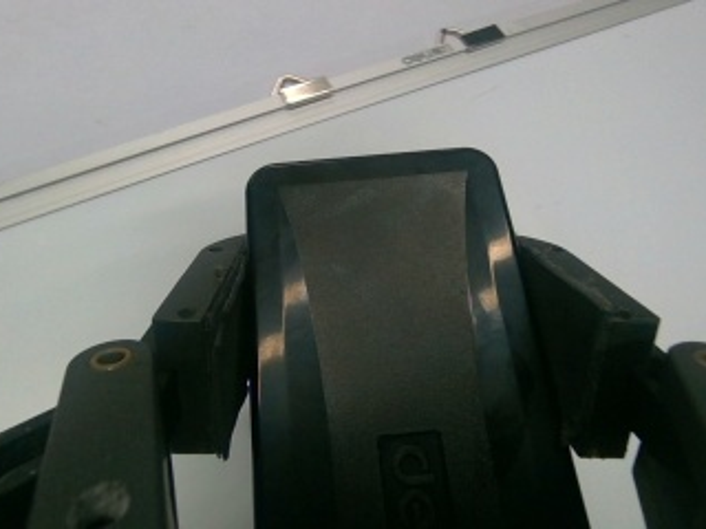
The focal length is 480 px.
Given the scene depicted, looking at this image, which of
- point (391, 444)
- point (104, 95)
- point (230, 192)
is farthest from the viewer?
point (104, 95)

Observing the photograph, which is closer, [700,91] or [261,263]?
[261,263]

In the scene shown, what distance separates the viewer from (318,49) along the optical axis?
206 millimetres

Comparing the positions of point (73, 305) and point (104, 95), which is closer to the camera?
point (73, 305)

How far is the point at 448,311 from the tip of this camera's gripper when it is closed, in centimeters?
3.6

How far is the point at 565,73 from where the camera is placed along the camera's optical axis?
199 millimetres

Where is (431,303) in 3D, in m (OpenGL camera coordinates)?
(0.013, -0.006, -0.078)

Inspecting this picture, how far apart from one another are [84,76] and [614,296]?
20.8 cm

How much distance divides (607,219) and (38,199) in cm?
19.7

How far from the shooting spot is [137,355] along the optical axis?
0.064 meters

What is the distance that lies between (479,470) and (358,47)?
0.187 metres

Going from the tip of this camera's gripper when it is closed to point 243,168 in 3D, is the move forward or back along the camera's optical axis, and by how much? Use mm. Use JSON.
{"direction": "forward", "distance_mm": 56}

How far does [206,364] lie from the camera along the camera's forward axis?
0.218 ft

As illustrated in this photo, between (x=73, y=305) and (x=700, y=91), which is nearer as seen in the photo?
(x=73, y=305)

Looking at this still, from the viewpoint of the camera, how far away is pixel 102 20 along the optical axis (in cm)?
20.5

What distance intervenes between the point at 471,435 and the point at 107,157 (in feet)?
0.499

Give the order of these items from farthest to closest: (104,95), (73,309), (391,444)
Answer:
(104,95) > (73,309) > (391,444)

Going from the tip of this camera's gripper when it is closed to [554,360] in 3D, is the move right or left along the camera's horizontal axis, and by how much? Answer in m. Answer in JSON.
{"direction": "right", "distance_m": 0.028}

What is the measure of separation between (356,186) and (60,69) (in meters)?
0.175

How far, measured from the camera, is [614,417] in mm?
71

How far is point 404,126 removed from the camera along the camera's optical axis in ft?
0.594

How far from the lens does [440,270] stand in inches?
3.17

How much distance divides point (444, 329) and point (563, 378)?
2.0cm

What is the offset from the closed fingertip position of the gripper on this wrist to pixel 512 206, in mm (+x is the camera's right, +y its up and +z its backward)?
(52, 23, -60)

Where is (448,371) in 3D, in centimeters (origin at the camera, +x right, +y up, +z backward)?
(1.5, -1.6, -7.4)

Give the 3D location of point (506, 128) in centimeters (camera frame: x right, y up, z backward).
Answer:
(5.8, 5.2, -18.5)

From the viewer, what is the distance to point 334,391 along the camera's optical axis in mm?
72
